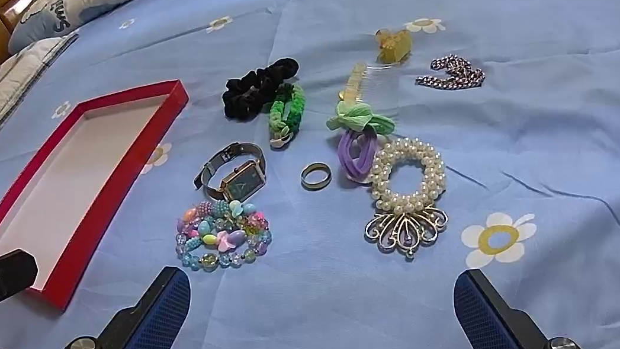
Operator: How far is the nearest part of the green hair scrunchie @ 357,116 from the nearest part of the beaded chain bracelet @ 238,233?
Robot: 8.6 cm
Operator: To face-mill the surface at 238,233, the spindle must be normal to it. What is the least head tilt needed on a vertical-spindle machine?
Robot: 8°
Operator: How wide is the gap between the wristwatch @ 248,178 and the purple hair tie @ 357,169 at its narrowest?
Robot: 6.3 cm
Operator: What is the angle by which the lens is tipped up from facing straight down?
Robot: 46°
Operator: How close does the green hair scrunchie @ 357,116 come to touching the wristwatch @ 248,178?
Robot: 6.0 cm
